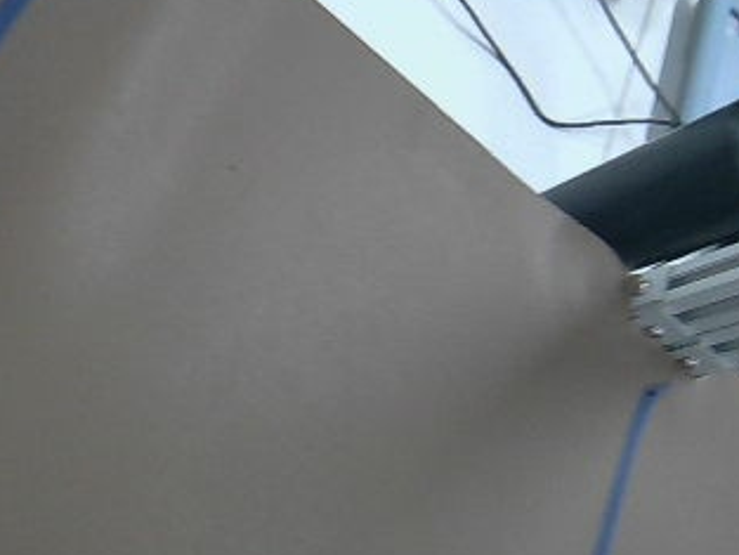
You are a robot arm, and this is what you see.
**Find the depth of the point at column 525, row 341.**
63.1 cm

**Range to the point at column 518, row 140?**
86.8 cm

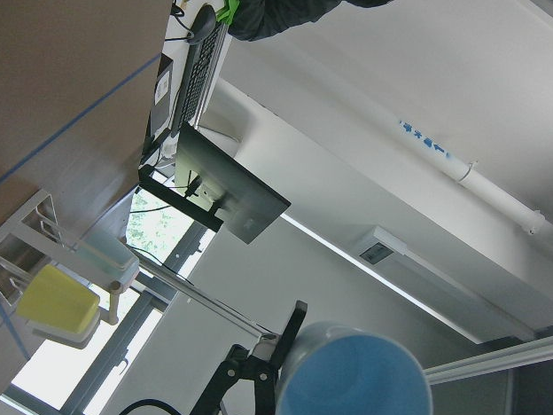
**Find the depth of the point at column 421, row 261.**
267.1 cm

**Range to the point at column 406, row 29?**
238.7 cm

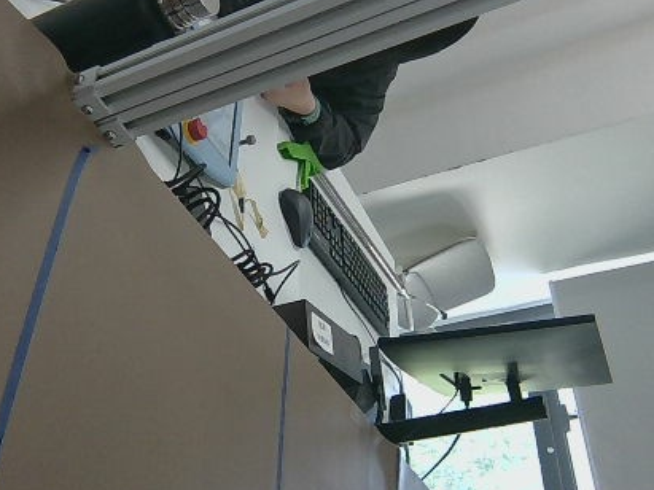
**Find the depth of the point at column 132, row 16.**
62.3 cm

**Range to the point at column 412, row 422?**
136.1 cm

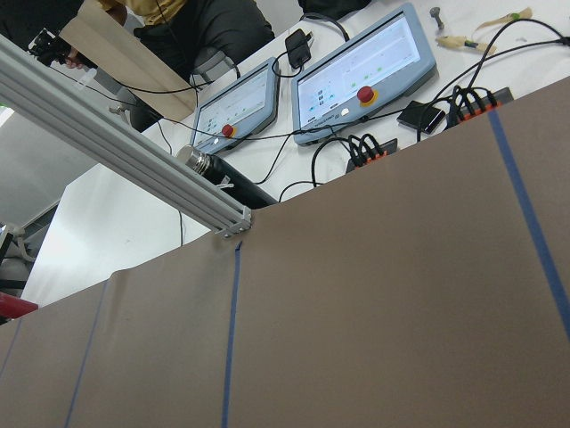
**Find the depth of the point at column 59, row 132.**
48.9 cm

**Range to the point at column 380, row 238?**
49.9 cm

